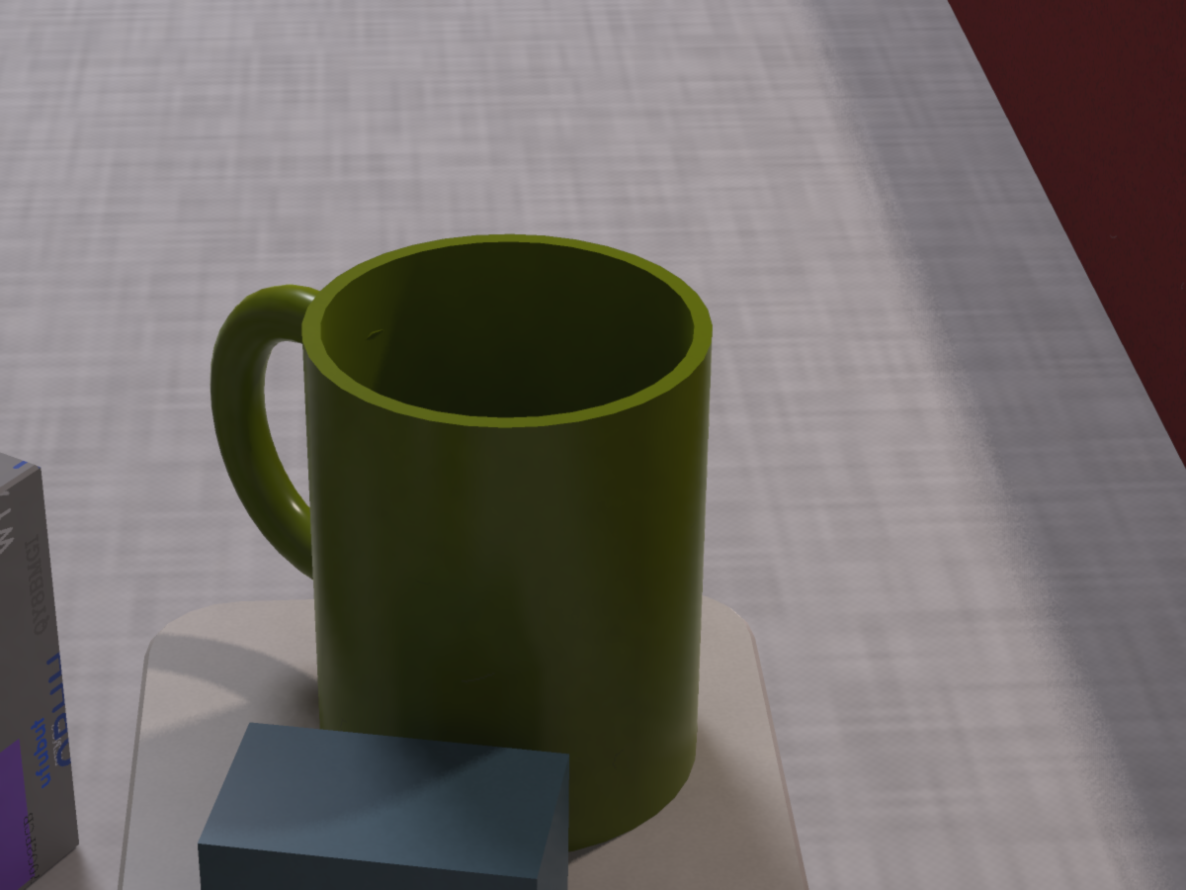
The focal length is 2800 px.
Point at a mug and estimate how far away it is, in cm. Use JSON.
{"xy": [495, 518], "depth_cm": 43.4}
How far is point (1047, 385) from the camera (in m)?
0.787
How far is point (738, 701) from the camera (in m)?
0.507
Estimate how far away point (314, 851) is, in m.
0.420
